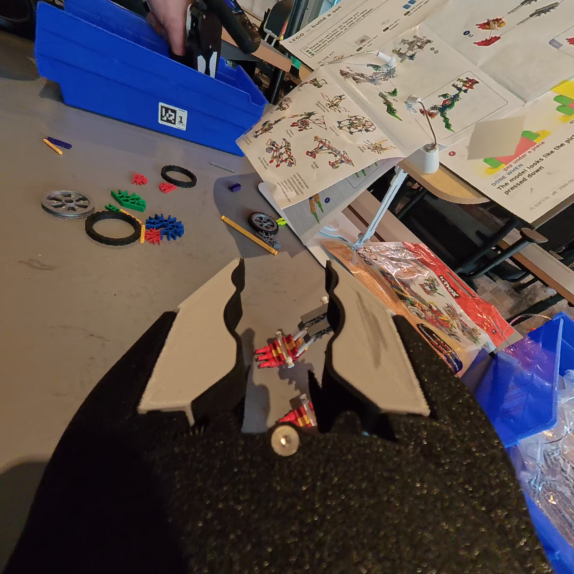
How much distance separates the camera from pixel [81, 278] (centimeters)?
19.6 centimeters

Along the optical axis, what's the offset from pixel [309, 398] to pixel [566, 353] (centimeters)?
12.4 centimeters

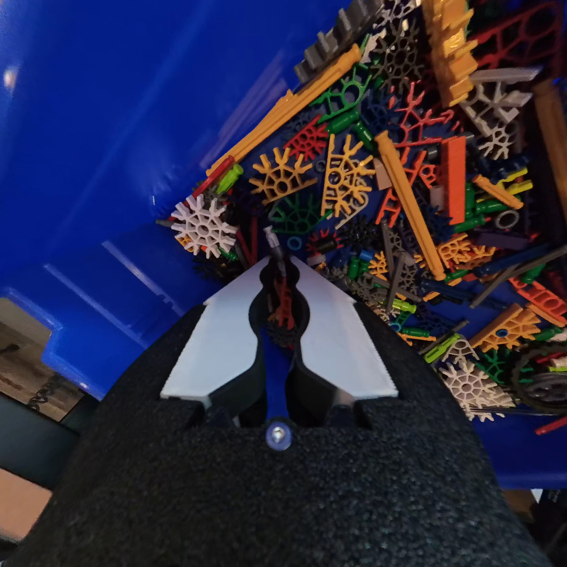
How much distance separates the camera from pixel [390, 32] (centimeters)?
9.1 centimeters

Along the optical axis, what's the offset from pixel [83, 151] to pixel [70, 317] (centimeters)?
3.5 centimeters

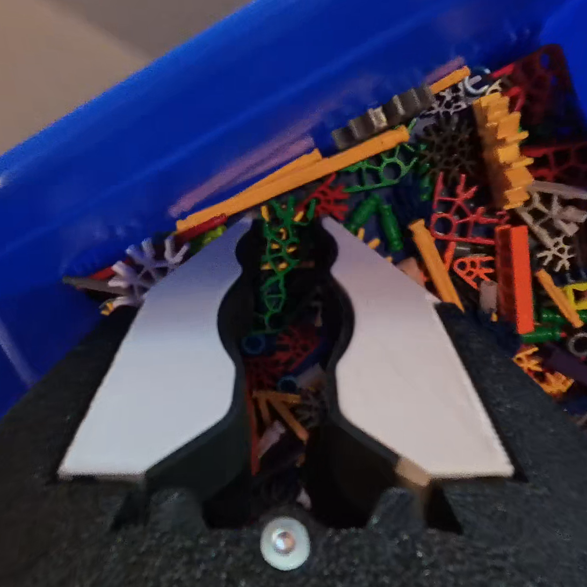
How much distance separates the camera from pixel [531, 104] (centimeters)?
13.8 centimeters

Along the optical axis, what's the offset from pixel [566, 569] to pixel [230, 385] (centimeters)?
2.2 centimeters

